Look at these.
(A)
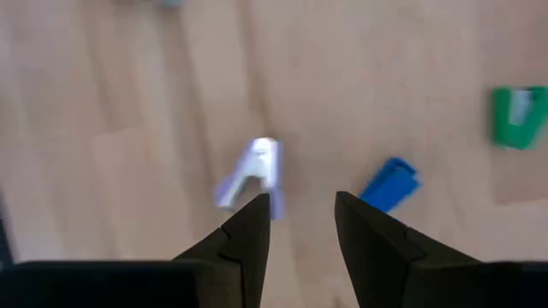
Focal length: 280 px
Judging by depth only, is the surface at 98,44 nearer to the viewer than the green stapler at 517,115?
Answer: No
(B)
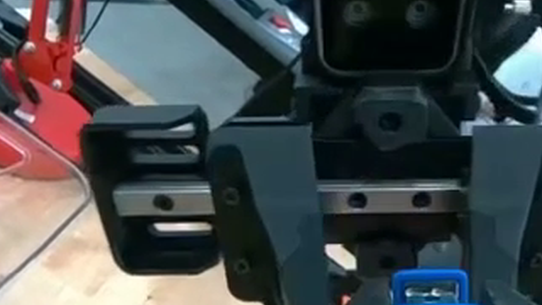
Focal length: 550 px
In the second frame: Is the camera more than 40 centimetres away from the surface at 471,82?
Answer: No
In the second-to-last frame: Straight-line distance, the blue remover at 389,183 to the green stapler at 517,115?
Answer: The vector from the blue remover at 389,183 to the green stapler at 517,115 has a length of 8.7 centimetres.
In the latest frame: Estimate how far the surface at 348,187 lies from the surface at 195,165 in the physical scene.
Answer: Going straight from the surface at 195,165 to the surface at 348,187 covers 4.9 centimetres.
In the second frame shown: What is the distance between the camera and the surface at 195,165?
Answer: The picture puts the surface at 195,165 at a depth of 18.3 centimetres.
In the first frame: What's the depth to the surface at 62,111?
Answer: The depth of the surface at 62,111 is 21.3 centimetres.
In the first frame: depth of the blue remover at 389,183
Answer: The blue remover at 389,183 sits 16.7 centimetres from the camera.
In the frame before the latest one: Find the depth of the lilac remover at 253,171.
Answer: Seen from the camera, the lilac remover at 253,171 lies at a depth of 18.6 centimetres.
